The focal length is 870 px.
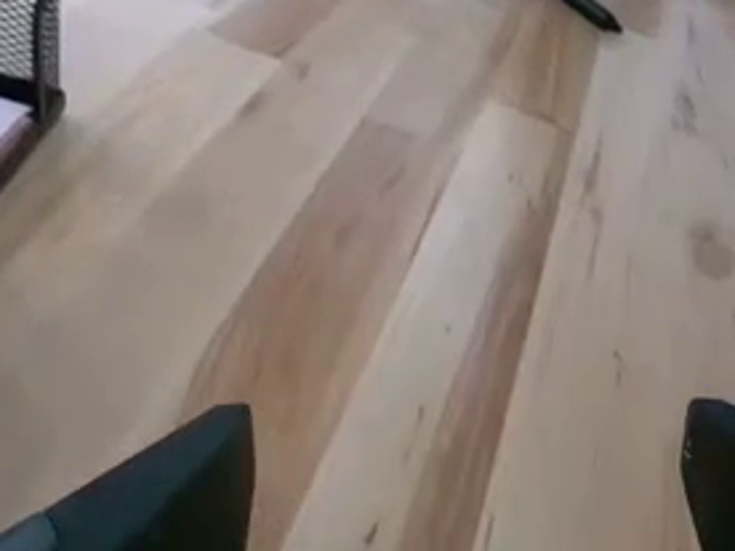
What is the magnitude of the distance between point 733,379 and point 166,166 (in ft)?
0.702

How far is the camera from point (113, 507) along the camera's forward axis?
0.075 m

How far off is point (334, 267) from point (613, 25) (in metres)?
0.292

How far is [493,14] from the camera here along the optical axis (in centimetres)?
47.8

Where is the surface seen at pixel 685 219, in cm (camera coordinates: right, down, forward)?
(13.6, -2.4, 36.4)

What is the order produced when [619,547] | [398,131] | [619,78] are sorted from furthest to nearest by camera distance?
1. [619,78]
2. [398,131]
3. [619,547]

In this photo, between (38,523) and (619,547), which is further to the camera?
(619,547)

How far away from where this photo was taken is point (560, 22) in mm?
493

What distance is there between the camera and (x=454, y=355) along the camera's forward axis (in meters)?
0.274

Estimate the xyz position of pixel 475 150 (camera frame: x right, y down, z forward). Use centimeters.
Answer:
(4.6, -5.3, 36.8)

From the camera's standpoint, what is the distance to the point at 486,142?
376 mm

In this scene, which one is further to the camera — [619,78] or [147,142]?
[619,78]

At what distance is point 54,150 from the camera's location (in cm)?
30.7

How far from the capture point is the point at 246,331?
10.34 inches

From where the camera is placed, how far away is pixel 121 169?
1.007 ft

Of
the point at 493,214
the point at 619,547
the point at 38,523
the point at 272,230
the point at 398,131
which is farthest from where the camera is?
the point at 398,131

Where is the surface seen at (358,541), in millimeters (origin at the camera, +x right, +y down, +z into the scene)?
(-2, 67, 217)

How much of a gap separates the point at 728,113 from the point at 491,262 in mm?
217

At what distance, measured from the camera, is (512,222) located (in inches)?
13.18

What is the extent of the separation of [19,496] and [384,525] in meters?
0.089

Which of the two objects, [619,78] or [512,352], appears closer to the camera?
[512,352]

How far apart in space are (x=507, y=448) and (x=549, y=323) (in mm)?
60

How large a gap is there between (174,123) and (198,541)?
271mm
